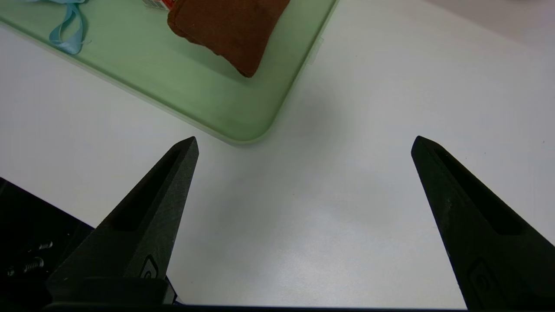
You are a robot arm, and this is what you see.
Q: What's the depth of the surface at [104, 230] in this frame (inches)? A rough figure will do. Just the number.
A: 3
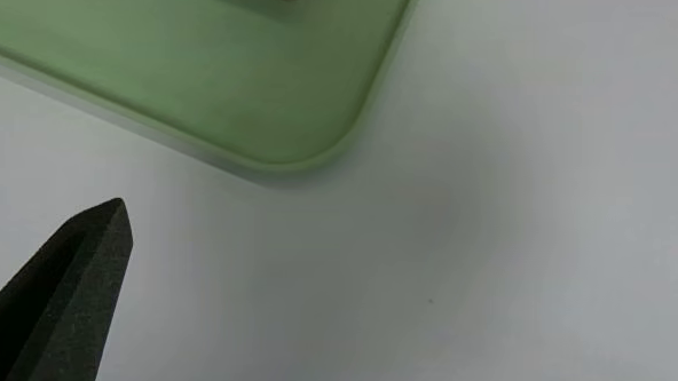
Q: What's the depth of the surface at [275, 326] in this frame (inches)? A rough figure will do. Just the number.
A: 11
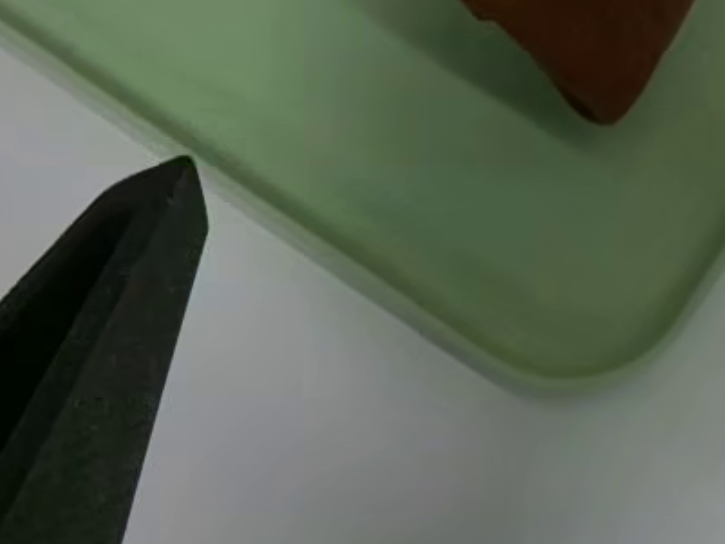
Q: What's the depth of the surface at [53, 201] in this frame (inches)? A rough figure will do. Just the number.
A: 13
